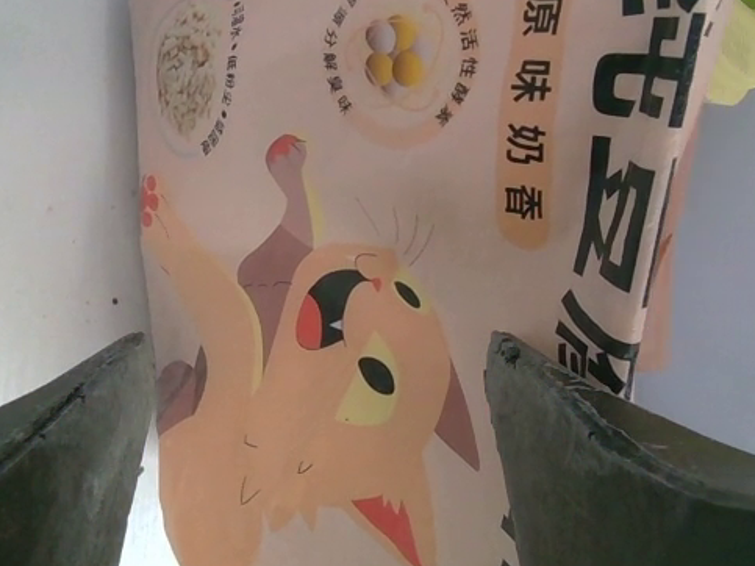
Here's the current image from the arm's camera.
distance, fingertips to the peach-pink bag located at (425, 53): 7.0 centimeters
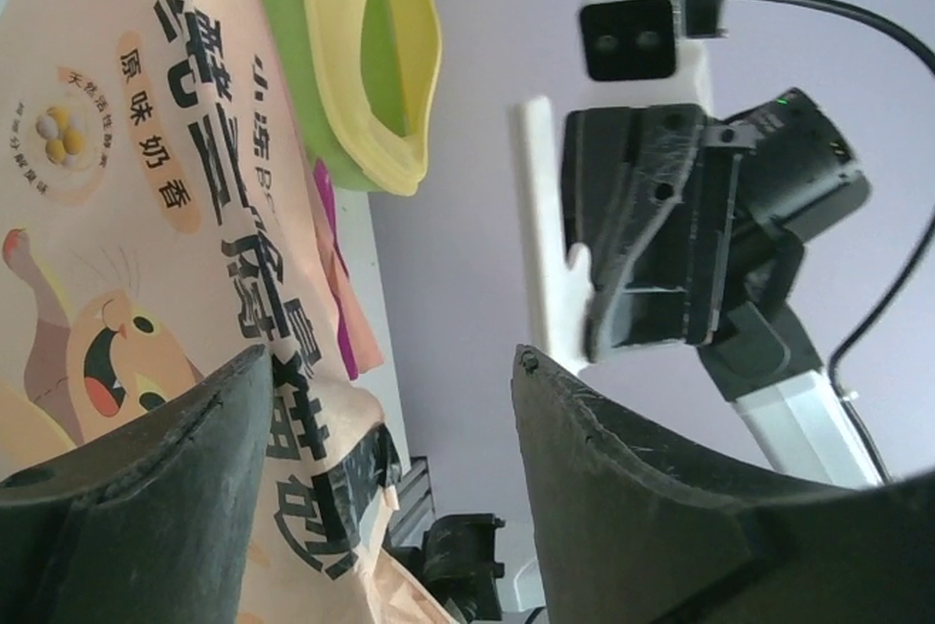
distance, fingertips to the bag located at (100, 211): 9.1 centimeters
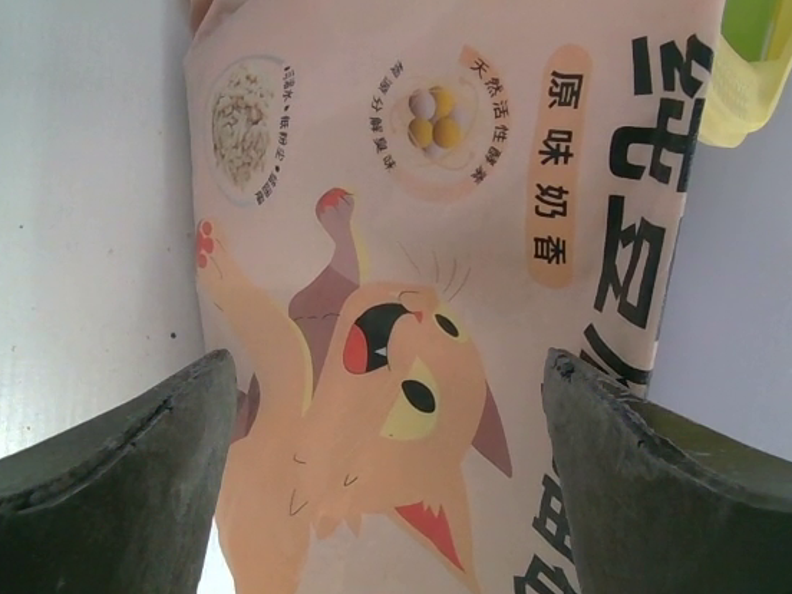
distance, fingertips to the bag located at (448, 89): 7.6 centimeters
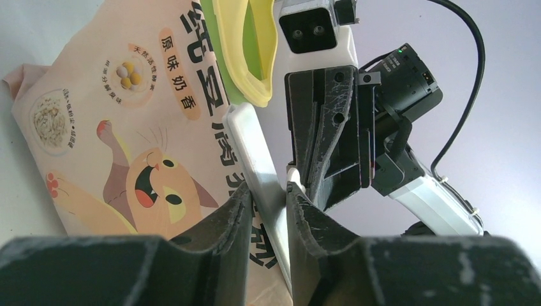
distance, fingertips to the bag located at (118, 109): 10.0 centimeters
